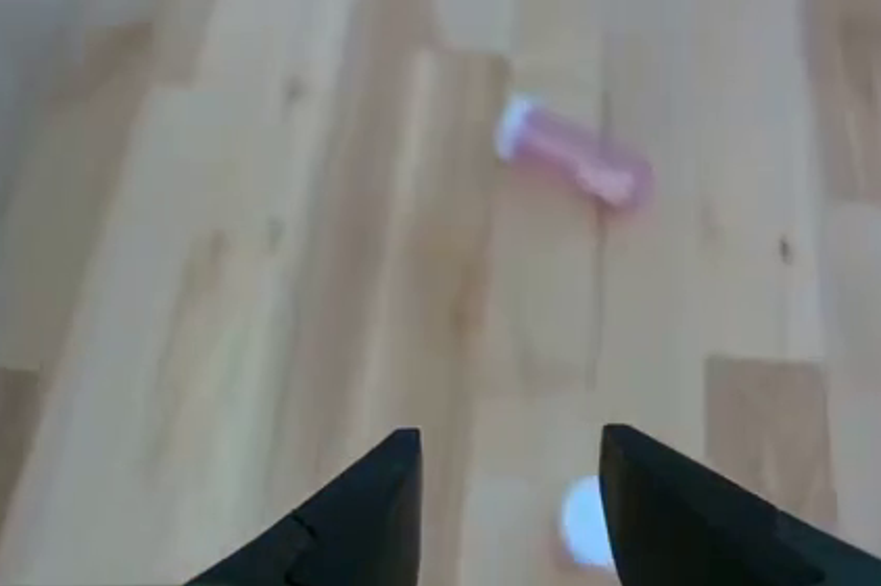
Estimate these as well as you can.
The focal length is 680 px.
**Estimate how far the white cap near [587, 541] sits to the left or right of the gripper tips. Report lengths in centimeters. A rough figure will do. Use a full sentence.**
The left-right offset of the white cap near [587, 541] with respect to the end effector is 3 cm to the right.

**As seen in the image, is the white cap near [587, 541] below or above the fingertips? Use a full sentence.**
In the image, the white cap near [587, 541] is below the fingertips.

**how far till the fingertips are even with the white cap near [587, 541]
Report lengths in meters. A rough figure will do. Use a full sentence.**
Along the gripper's pointing direction, the white cap near [587, 541] lies ahead of the fingertips by 0.06 m.

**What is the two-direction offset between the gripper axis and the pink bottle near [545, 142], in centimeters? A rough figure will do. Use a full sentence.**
The sideways and vertical offset from the gripper's axis to the pink bottle near [545, 142] is 3 cm to the right and 4 cm up.

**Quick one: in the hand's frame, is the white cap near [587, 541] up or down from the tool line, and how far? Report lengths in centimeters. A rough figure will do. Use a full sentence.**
The up/down offset of the white cap near [587, 541] from the tool axis, in the gripper's frame, is 6 cm down.

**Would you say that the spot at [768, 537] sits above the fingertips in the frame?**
No.

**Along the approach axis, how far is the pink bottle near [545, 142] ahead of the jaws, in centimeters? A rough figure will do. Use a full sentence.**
The fingertips would draw even with the pink bottle near [545, 142] after a forward move of 20 cm.

